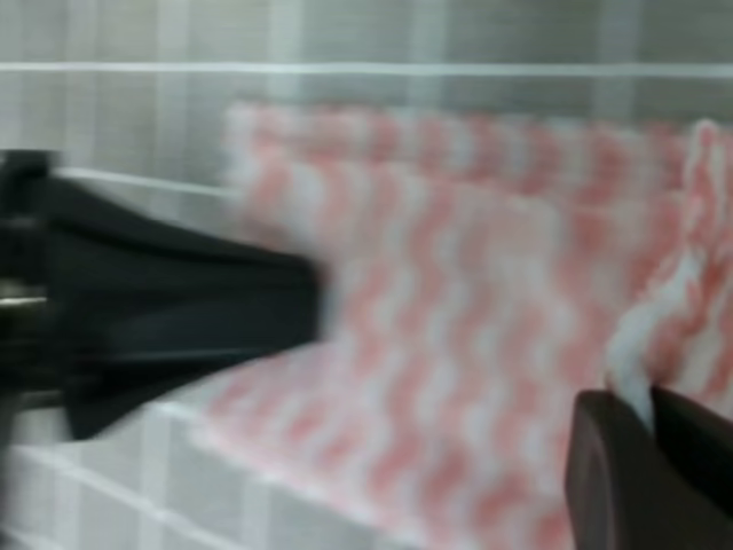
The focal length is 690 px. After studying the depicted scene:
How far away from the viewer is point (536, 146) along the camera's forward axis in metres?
0.175

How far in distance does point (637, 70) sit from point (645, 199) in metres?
0.030

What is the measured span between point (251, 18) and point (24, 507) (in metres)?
0.226

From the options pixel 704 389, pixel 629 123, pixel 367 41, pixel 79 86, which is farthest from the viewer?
pixel 79 86

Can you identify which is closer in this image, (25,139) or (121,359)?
(121,359)

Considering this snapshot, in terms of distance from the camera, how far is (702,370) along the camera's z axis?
136mm

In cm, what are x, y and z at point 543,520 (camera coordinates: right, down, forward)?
(4.5, 5.3, 16.7)

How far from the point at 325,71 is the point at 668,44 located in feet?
0.312

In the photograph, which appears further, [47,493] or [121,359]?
[47,493]

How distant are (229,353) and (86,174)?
0.122 metres

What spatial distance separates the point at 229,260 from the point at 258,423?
0.196 feet

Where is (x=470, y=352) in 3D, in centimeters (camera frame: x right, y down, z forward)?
(3.1, 1.5, 18.5)

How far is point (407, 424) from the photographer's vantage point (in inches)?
7.70

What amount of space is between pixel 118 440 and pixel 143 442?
1.4 cm

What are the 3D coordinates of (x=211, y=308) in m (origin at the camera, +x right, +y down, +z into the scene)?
(-0.039, 0.003, 0.191)

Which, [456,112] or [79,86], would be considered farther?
[79,86]

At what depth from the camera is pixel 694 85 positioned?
15.5 cm

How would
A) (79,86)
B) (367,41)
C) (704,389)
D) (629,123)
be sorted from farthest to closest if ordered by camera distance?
(79,86) → (367,41) → (629,123) → (704,389)

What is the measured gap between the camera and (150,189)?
25.3cm

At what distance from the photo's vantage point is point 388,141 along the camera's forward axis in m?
0.199

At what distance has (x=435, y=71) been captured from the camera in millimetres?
190

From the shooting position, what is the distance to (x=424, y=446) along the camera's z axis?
0.191 m

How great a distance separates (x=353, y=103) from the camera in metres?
0.205
